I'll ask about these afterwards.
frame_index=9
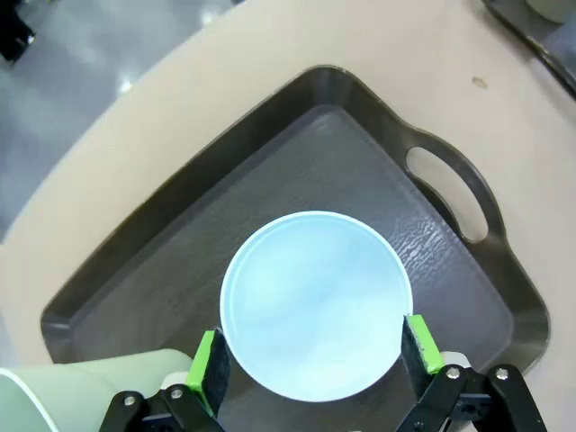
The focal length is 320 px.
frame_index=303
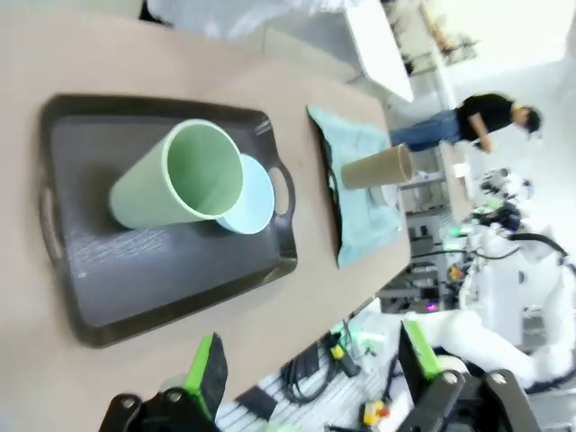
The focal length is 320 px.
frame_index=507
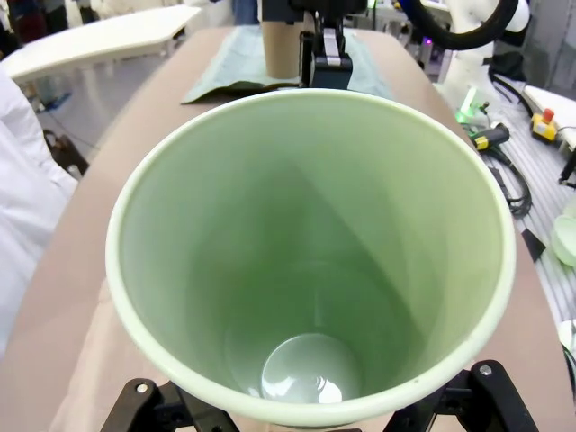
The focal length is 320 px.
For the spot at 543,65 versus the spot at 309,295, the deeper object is the spot at 543,65.
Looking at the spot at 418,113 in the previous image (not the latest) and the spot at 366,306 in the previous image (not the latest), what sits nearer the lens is the spot at 366,306 in the previous image (not the latest).
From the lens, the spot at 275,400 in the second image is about 70.9 cm away.
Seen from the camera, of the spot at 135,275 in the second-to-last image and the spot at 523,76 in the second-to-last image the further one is the spot at 523,76 in the second-to-last image.
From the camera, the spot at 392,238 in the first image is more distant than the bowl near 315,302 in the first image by 4.2 cm.
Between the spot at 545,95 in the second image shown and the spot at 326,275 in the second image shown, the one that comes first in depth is the spot at 326,275 in the second image shown.
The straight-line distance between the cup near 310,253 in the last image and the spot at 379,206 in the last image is 4.6 cm.
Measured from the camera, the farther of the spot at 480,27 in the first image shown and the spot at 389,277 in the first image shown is the spot at 480,27 in the first image shown.
